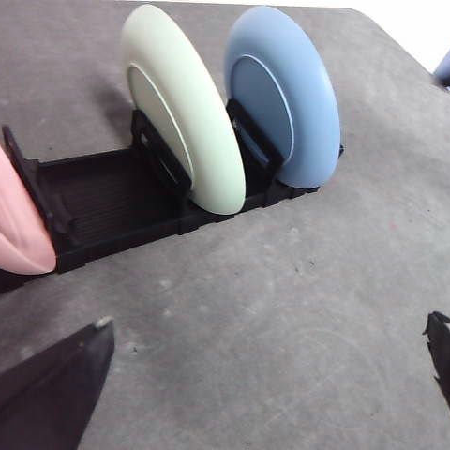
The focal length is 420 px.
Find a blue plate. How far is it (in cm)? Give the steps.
Position in the image: (276, 74)
Endpoints: (239, 18), (332, 172)
Span in the image = √((332 − 239)² + (172 − 18)²) = 180 px
Real span ≈ 17.6 cm
Distance = focal length × real span ÷ span in the image = 420 × 17.6 ÷ 180 = 41.1 cm
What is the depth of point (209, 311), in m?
0.406
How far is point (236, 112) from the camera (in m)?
0.498
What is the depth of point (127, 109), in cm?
53.8
